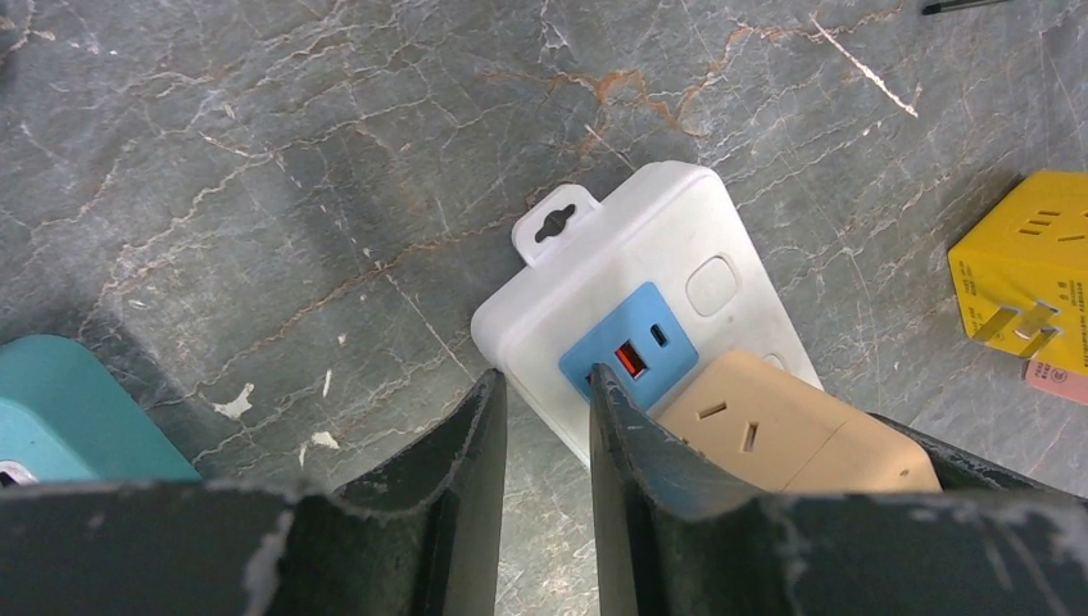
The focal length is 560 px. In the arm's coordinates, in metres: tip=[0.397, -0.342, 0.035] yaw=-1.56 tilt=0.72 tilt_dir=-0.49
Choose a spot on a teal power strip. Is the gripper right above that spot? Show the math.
Teal power strip: at (81, 435)
Where the gripper would land: (545, 379)
Gap right in the image ≈ -0.100 m
Gap up in the image ≈ 0.005 m (measured in the arm's xy plane; from this camera angle, the point appears below the landing spot)
Image right, in the arm's axes = (cos(yaw), sin(yaw)) = (cos(-1.56), sin(-1.56)) = (0.011, -1.000)
Image up, in the arm's axes = (-sin(yaw), cos(yaw)) = (1.000, 0.011)
Move = gap right × image right + gap up × image up = -0.100 × (0.011, -1.000) + 0.005 × (1.000, 0.011) = (0.004, 0.100) m
Goal = tip + move = (0.397, -0.342) + (0.004, 0.100) = (0.401, -0.242) m
Length of the move = √(0.004² + 0.100²) = 0.100 m
Lined up (within 0.02 m)? 0.100 ≥ 0.02, so no
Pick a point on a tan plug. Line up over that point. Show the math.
Tan plug: at (787, 436)
Where the gripper would land: (545, 379)
Gap right in the image ≈ 0.042 m
Gap up in the image ≈ -0.005 m
Image right, in the arm's axes = (cos(yaw), sin(yaw)) = (cos(-1.56), sin(-1.56)) = (0.011, -1.000)
Image up, in the arm's axes = (-sin(yaw), cos(yaw)) = (1.000, 0.011)
Move = gap right × image right + gap up × image up = 0.042 × (0.011, -1.000) + (-0.005) × (1.000, 0.011) = (-0.005, -0.042) m
Goal = tip + move = (0.397, -0.342) + (-0.005, -0.042) = (0.392, -0.384) m
Length of the move = √((-0.005)² + (-0.042)²) = 0.042 m
Already lined up (within 0.02 m)? 0.042 ≥ 0.02, so no
